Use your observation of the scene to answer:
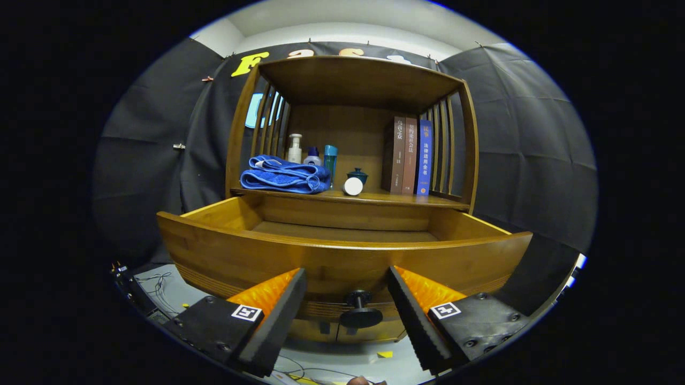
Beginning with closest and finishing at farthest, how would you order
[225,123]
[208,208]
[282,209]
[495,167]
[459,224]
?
[208,208], [459,224], [282,209], [495,167], [225,123]

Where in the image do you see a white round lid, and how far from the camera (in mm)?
[352, 186], 362 mm

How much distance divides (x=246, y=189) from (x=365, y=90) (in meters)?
0.491

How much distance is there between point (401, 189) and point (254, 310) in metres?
0.505

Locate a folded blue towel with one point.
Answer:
[284,175]

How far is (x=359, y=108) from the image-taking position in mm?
618

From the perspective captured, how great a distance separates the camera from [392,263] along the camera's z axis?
144 millimetres

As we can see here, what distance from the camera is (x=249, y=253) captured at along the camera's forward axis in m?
0.141

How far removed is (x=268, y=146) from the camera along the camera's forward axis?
491 mm

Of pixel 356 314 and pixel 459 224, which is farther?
pixel 459 224

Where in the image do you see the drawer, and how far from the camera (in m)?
[342,256], 0.142 m

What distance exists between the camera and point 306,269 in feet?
0.472

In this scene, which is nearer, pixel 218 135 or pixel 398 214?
pixel 398 214

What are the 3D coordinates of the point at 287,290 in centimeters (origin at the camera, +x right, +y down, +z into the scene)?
(-4.2, 7.3, 10.2)

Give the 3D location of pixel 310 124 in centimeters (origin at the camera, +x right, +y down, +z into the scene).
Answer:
(-14.2, -33.9, 62.4)

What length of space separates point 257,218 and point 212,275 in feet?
0.874

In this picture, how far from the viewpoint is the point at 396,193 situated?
49.1cm

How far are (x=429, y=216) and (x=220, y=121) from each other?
4.387ft

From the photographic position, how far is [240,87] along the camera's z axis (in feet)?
2.681

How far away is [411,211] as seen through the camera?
0.448m
